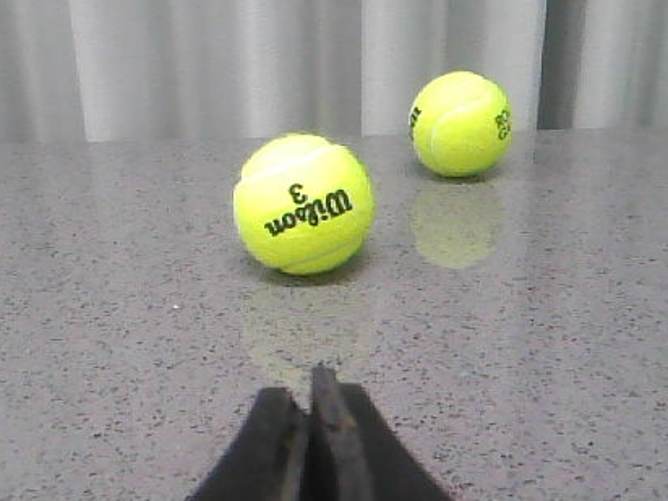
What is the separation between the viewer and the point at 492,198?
0.497 m

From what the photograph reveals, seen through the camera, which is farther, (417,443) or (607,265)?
(607,265)

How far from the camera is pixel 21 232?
0.472 meters

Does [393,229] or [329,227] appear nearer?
[329,227]

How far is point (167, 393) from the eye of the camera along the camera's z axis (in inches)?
11.88

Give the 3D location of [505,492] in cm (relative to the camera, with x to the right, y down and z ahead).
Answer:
(5.2, 7.4, 24.5)

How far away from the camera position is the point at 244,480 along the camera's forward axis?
85 millimetres

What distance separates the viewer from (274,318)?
0.356 meters

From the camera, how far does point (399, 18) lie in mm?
628

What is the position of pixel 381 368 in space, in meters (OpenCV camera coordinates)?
(0.019, 0.047, 0.314)

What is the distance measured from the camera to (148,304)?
1.227 feet

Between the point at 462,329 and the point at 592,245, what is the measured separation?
0.393 feet

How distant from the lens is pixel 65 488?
25.1 cm

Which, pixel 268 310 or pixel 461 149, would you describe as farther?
pixel 461 149

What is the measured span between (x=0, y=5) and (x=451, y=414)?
1.752ft

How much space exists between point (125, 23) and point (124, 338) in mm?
371

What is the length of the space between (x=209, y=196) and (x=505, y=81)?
10.99 inches

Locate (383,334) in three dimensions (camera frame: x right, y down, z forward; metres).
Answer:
(0.021, 0.036, 0.338)

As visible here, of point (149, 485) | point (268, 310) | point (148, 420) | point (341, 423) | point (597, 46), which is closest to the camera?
point (341, 423)

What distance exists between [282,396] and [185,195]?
1.410 feet

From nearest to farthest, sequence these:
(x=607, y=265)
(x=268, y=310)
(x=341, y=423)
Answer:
(x=341, y=423) < (x=268, y=310) < (x=607, y=265)

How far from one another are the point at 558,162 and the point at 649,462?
339 millimetres

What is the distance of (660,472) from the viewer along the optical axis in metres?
0.251
